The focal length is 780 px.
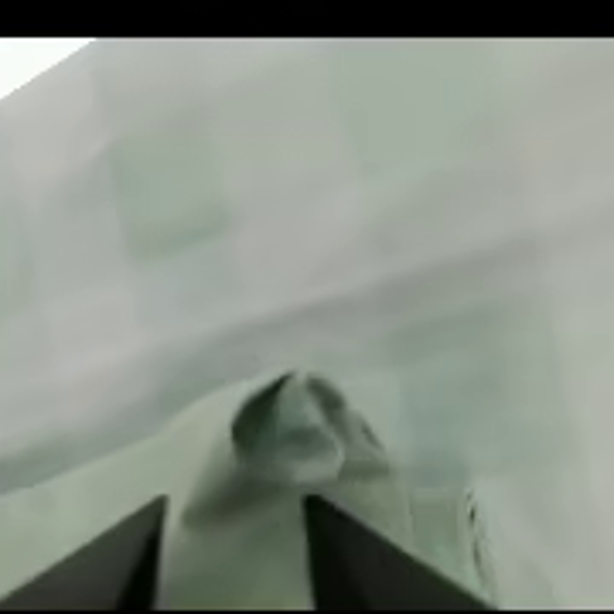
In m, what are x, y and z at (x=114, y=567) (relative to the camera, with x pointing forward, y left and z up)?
(0.142, 0.036, -0.049)

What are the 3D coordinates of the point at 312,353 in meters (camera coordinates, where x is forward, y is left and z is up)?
(0.210, -0.001, -0.012)

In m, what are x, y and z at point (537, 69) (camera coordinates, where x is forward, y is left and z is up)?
(0.188, -0.051, 0.053)

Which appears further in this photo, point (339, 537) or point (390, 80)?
point (390, 80)

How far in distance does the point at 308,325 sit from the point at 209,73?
3.12 inches

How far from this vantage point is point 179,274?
231mm

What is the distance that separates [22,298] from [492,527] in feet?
0.554

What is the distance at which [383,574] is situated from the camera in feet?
0.477

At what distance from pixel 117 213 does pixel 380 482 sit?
0.383 ft

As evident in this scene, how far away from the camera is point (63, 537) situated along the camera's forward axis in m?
0.246

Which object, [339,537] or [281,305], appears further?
[281,305]

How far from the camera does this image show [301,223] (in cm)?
21.3

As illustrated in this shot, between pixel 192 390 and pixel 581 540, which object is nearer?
pixel 581 540

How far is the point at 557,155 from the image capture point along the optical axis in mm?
184

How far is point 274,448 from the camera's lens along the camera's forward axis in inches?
8.16

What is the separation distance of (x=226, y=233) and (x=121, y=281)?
0.135 feet

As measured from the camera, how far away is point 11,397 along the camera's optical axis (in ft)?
0.860

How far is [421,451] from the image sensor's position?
19.6cm

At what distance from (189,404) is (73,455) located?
0.166 ft

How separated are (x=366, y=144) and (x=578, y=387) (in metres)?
0.079

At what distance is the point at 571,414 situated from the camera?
0.180 metres
